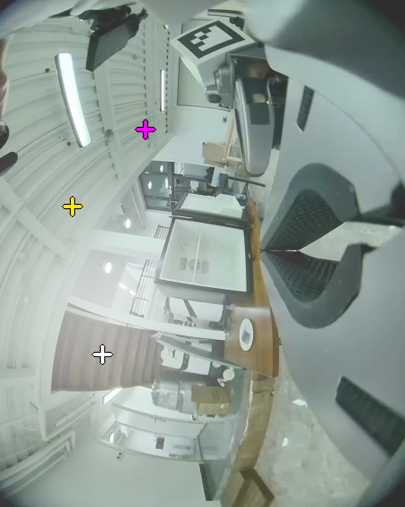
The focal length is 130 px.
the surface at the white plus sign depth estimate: 2.1m
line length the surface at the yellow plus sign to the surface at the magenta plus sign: 3.8m
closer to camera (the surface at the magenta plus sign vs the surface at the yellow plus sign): The surface at the yellow plus sign
